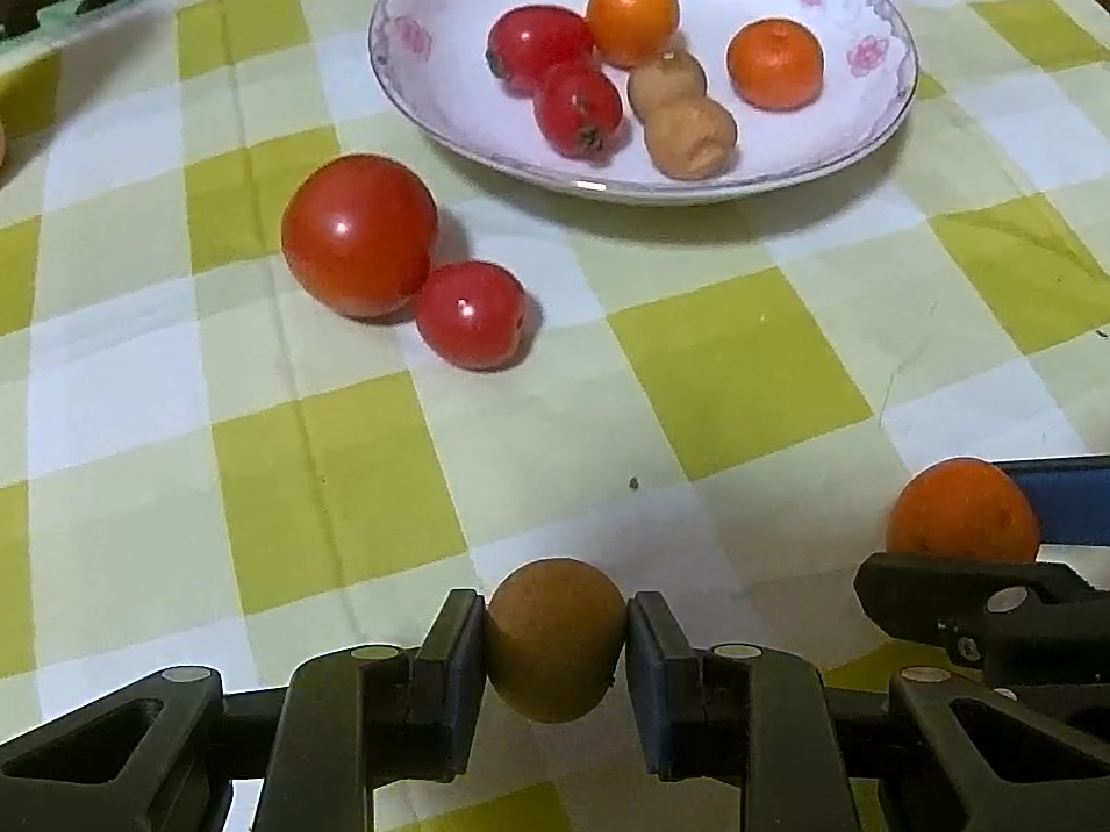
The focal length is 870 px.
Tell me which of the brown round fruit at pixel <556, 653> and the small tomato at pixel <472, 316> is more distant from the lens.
The small tomato.

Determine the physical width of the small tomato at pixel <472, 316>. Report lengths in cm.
3.1 cm.

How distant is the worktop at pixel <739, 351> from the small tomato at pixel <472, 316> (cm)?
7.4 cm.

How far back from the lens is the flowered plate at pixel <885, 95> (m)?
0.252 m.

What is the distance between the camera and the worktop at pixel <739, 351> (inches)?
9.2 in.

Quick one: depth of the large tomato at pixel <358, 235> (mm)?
212 mm.

